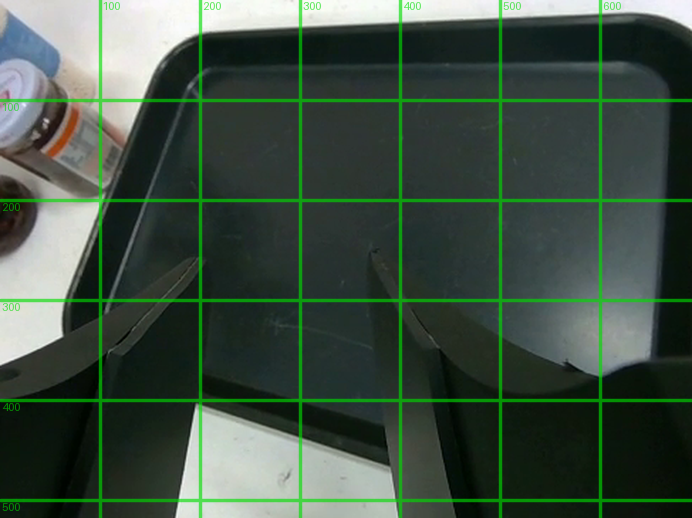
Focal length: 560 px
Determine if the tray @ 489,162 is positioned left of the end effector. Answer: no
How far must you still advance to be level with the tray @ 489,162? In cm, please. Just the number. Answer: 13.0
